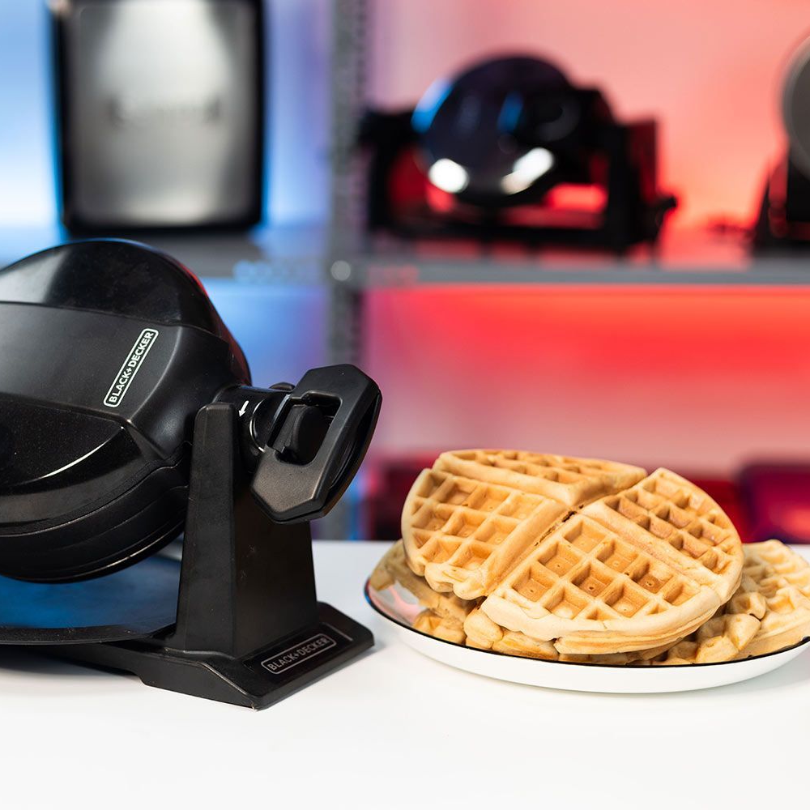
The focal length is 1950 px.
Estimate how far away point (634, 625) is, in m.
1.02
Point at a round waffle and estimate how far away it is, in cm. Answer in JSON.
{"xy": [573, 547], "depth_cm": 109.2}
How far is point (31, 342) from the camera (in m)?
1.08
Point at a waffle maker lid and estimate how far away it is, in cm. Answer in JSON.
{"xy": [60, 407], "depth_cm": 105.4}
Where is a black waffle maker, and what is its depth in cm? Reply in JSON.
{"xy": [97, 477], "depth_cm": 104.6}
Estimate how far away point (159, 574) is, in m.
1.19
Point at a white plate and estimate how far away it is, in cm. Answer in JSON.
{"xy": [560, 669], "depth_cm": 103.7}
